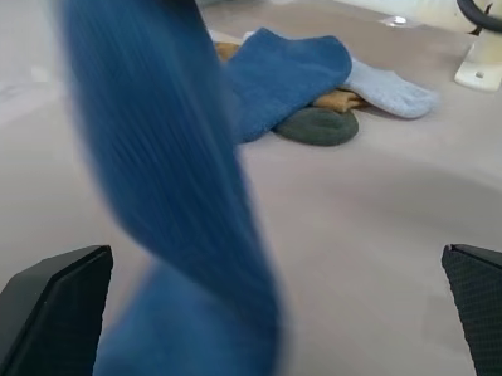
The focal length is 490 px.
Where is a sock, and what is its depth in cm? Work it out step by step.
Pixel: (379, 87)
Endpoints: (351, 73), (429, 110)
Apparent size = √((429 − 351)² + (110 − 73)²) = 86 px
True size ≈ 7.5 cm
Distance = focal length × true size / apparent size = 490 × 7.5 / 86 = 42.7 cm
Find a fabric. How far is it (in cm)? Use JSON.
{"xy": [276, 74], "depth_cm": 40.2}
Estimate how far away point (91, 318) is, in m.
0.088
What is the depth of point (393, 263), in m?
0.255
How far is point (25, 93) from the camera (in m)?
0.373
